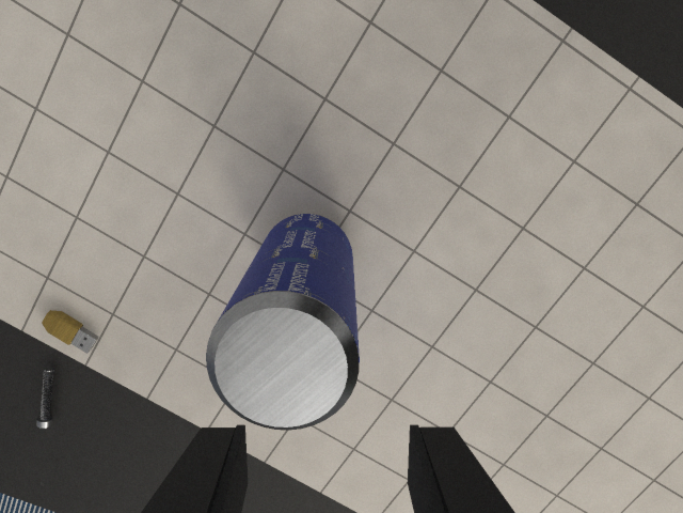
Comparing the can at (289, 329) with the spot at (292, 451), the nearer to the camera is the can at (289, 329).
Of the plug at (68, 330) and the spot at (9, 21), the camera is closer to the spot at (9, 21).
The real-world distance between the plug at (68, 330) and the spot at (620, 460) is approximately 14.2 inches.
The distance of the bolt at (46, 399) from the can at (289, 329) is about 9.5 inches.
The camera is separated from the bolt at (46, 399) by 12.6 inches.
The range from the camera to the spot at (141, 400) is 12.9 inches.
